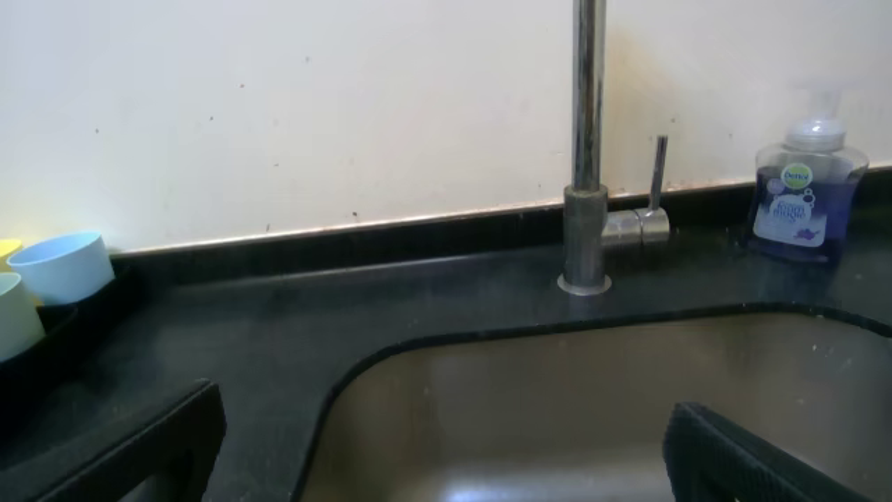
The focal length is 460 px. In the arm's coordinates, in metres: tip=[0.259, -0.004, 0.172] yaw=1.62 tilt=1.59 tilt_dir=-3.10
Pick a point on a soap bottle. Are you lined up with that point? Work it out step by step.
Soap bottle: at (810, 169)
Where the gripper would land, going straight down: below the image
Error right in the image ≈ 0.297 m
Error up in the image ≈ 0.310 m
Image right, in the arm's axes = (cos(yaw), sin(yaw)) = (cos(1.62), sin(1.62)) = (-0.049, 0.999)
Image up, in the arm's axes = (-sin(yaw), cos(yaw)) = (-0.999, -0.049)
Move = error right × image right + error up × image up = 0.297 × (-0.049, 0.999) + 0.310 × (-0.999, -0.049) = (-0.324, 0.282) m
New position = tip + move = (0.259, -0.004) + (-0.324, 0.282) = (-0.065, 0.278) m
Distance to move = √((-0.324)² + 0.282²) = 0.430 m
Lined up (within 0.02 m)? 0.430 ≥ 0.02, so no
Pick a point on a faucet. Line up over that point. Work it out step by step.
Faucet: at (595, 229)
Where the gripper would land, going straight down: below the image
Error right in the image ≈ 0.106 m
Error up in the image ≈ 0.272 m
Image right, in the arm's axes = (cos(yaw), sin(yaw)) = (cos(1.62), sin(1.62)) = (-0.049, 0.999)
Image up, in the arm's axes = (-sin(yaw), cos(yaw)) = (-0.999, -0.049)
Move = error right × image right + error up × image up = 0.106 × (-0.049, 0.999) + 0.272 × (-0.999, -0.049) = (-0.277, 0.093) m
New position = tip + move = (0.259, -0.004) + (-0.277, 0.093) = (-0.018, 0.089) m
Distance to move = √((-0.277)² + 0.093²) = 0.292 m
Lined up before the move (within 0.02 m)? 0.292 ≥ 0.02, so no
